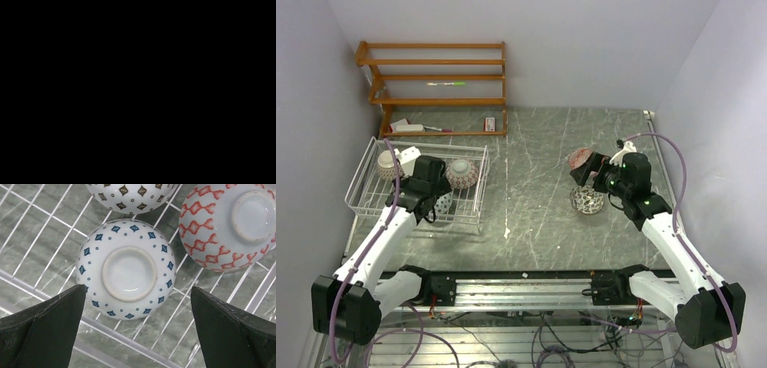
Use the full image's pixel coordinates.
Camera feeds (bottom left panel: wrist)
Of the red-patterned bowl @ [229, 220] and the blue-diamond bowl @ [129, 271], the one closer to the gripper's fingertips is the blue-diamond bowl.
